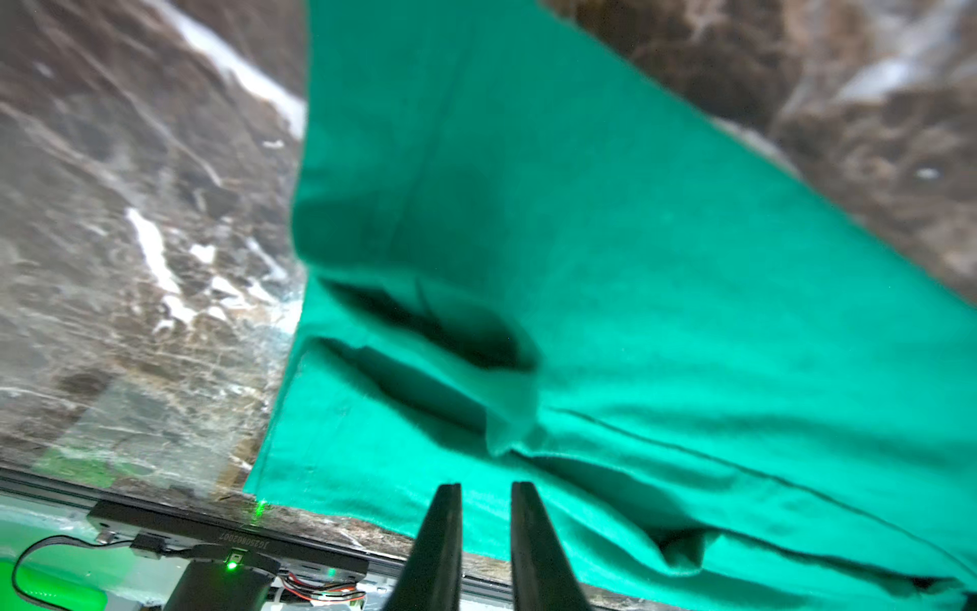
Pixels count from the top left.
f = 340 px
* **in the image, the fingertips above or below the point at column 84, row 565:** above
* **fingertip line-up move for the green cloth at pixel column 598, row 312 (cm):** 3 to the right; 5 up
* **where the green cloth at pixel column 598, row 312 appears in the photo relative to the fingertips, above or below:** above
